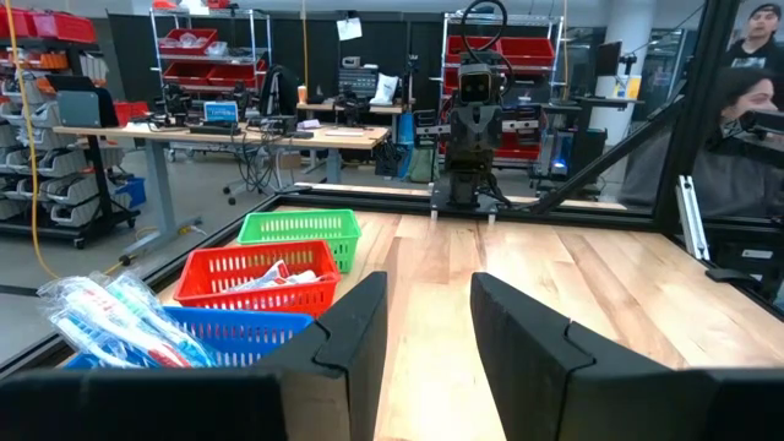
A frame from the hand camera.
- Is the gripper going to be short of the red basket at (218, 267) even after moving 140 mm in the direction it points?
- yes
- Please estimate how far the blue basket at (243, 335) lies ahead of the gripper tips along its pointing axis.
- approximately 188 mm
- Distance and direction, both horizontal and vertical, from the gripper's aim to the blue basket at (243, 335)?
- left by 141 mm; down by 149 mm
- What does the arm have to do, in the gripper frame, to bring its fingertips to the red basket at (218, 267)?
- left by 217 mm; down by 149 mm; forward by 318 mm
